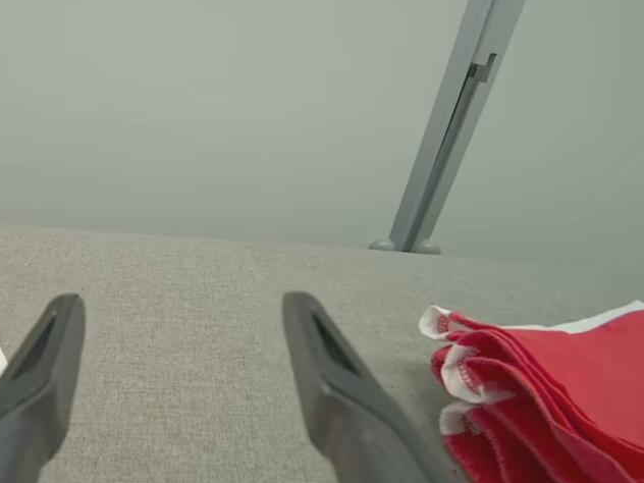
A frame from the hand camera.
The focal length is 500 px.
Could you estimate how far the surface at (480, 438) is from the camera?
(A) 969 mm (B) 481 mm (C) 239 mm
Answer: C
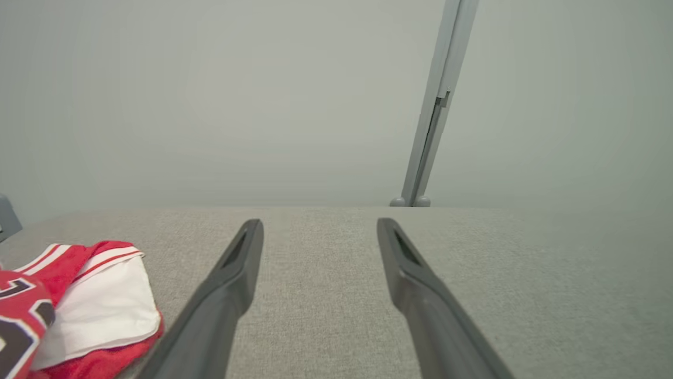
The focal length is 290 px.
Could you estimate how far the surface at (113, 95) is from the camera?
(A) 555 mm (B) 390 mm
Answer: A
